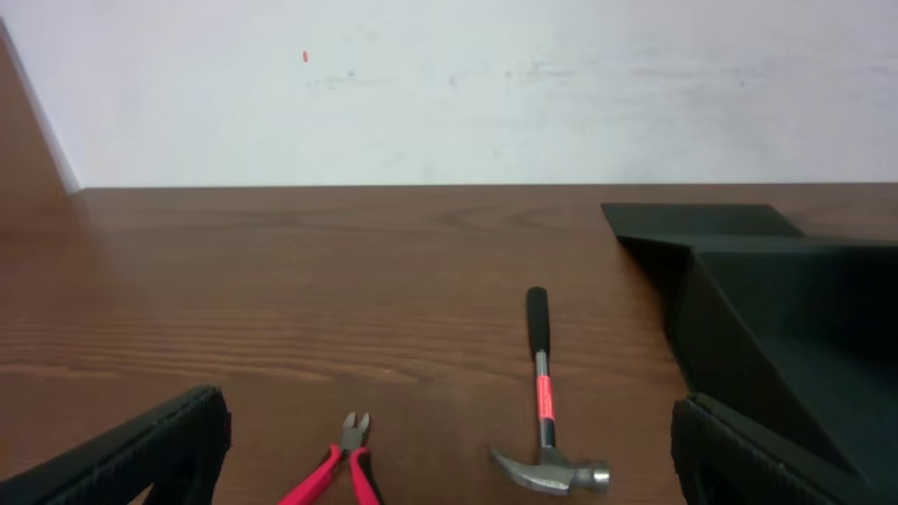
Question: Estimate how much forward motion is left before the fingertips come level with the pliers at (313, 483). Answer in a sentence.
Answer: To be level with the pliers at (313, 483), the gripper must still advance 10 cm.

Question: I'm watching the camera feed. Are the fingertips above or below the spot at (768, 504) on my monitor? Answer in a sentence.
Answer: The fingertips appear above the spot at (768, 504) in the image.

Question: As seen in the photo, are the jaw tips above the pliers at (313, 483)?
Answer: Yes.

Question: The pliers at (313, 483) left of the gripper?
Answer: yes

